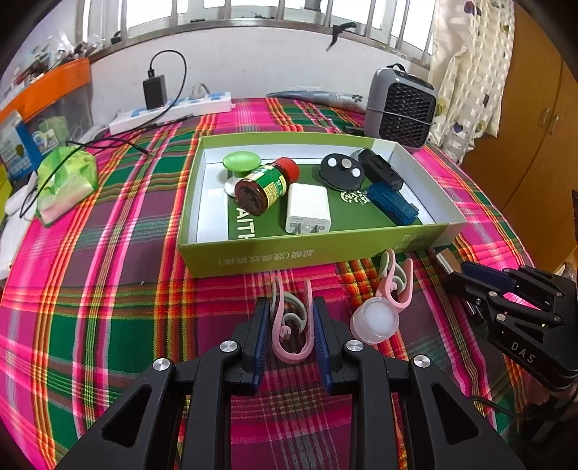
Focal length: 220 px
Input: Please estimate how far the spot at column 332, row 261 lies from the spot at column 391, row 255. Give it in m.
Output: 0.043 metres
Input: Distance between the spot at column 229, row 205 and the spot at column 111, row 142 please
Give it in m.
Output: 0.317 metres
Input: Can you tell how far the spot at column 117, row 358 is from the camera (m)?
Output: 0.096 metres
